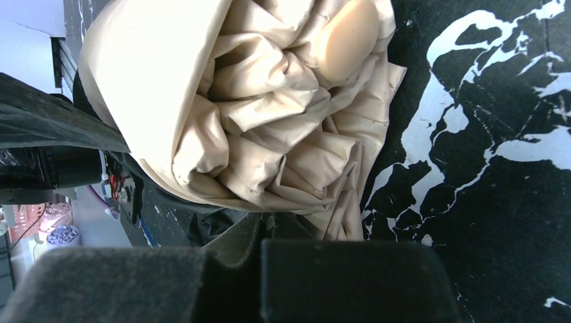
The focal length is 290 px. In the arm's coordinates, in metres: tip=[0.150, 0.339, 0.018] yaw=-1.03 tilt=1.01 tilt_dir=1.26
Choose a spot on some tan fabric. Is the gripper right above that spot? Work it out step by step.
Tan fabric: pixel (254, 137)
Spot straight below the gripper: (282, 195)
Gap right in the image ~ 0.037 m (measured in the arm's xy plane; from this camera angle, the point appears left of the landing spot)
Gap up in the image ~ 0.036 m
Image right, in the arm's axes = (cos(yaw), sin(yaw)) = (cos(-1.03), sin(-1.03)) = (0.515, -0.857)
Image up, in the arm's axes = (-sin(yaw), cos(yaw)) = (0.857, 0.515)
Move = gap right * image right + gap up * image up = 0.037 * (0.515, -0.857) + 0.036 * (0.857, 0.515) = (0.050, -0.013) m
New position = tip + move = (0.150, 0.339) + (0.050, -0.013) = (0.200, 0.326) m
Distance to move = sqrt(0.050**2 + (-0.013)**2) = 0.052 m
Lined up (within 0.02 m)? 0.052 >= 0.02, so no
